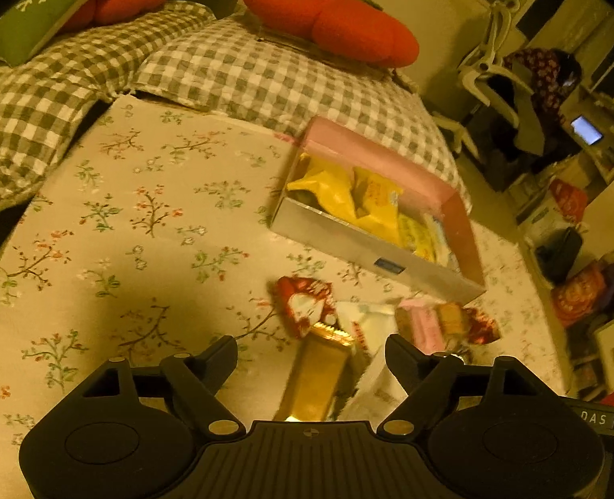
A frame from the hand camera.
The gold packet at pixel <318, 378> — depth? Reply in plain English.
About 209 mm.
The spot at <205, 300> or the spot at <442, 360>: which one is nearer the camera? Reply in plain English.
It looks like the spot at <442, 360> is nearer.
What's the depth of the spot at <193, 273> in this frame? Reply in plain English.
Its depth is about 227 mm.
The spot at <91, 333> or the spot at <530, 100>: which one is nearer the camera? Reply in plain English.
The spot at <91, 333> is the nearer one.
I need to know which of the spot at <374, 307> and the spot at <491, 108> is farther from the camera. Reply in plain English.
the spot at <491, 108>
